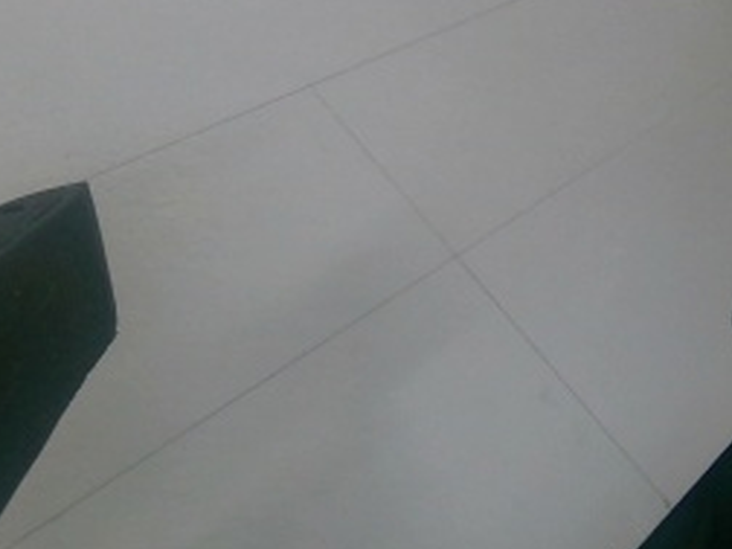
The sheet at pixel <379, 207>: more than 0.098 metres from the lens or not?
Yes

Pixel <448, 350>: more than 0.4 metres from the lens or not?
No

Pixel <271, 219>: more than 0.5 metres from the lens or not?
No

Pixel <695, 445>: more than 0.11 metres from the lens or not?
Yes

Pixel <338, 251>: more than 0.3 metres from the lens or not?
No

